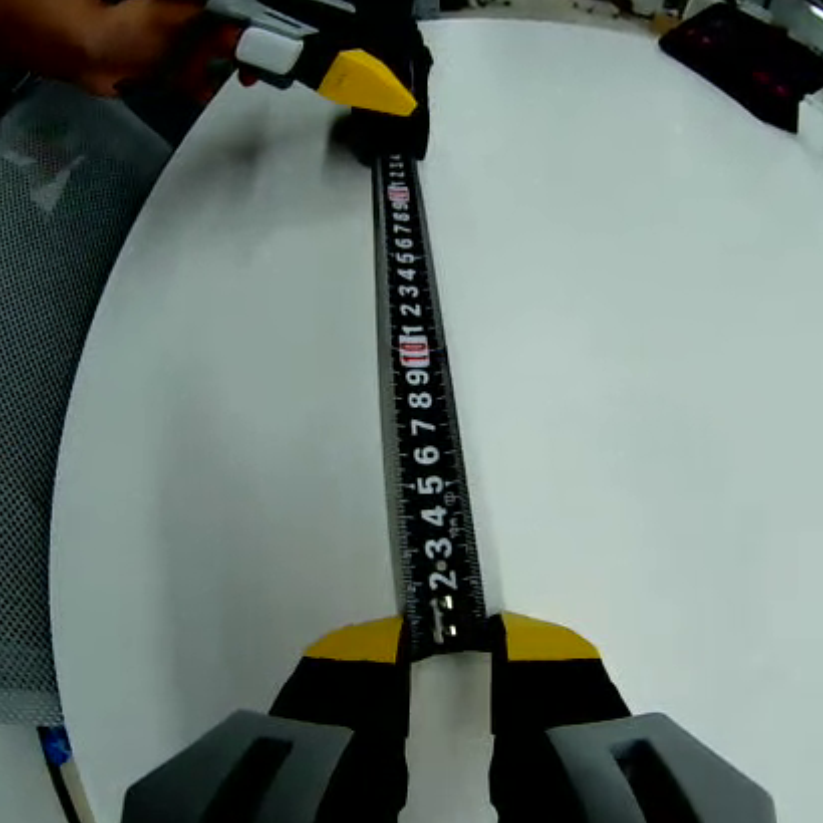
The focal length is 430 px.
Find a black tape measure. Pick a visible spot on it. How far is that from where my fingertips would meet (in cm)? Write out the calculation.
Where the fingertips would meet: at (463, 603), depth ≈ 12.5 cm
Black tape measure: at (432, 522), depth ≈ 11.9 cm
Ahead = object depth − fingertip depth = 11.9 − 12.5 = -0.6 cm
Right of the fingertips ≈ -0.9 cm
Down from the fingertips ≈ -2.9 cm
Straight-line distance = √(ahead² + right² + down²) = √((-0.6)² + (-0.9)² + (-2.9)²) = 3.1 cm
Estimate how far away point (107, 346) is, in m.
0.176
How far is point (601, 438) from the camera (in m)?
0.150
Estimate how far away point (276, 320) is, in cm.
17.5
